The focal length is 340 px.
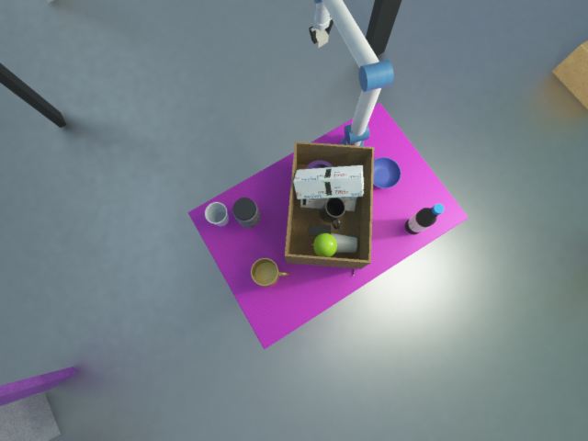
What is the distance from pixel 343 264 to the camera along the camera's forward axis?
1099mm

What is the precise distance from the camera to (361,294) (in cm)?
194.3

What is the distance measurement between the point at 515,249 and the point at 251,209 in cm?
169.6

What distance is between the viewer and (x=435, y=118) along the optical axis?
2211 millimetres

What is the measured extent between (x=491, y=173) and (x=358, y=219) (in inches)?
53.66

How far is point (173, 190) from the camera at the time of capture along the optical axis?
211.0 cm

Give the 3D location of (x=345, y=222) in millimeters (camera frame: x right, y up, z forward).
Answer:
(186, -8, 1225)

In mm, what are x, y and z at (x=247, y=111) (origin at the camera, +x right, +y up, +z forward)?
(-305, 715, 2240)

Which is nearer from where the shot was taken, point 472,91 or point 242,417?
point 242,417

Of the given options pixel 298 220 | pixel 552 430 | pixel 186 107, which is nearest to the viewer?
pixel 298 220

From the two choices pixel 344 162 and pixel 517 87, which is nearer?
pixel 344 162

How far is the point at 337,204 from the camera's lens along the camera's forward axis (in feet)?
3.74

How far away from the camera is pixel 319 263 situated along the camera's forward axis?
1.13 m

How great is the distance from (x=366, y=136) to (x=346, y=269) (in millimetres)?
463

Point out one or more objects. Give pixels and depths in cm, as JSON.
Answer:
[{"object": "box", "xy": [329, 182], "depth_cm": 104.0}, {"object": "bowl", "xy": [386, 173], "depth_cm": 126.9}, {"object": "cup", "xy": [217, 214], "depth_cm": 123.7}, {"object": "mug", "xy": [333, 209], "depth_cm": 117.3}]

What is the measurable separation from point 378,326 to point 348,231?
0.92m

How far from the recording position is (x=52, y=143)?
86.55 inches

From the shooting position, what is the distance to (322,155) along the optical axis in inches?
47.03
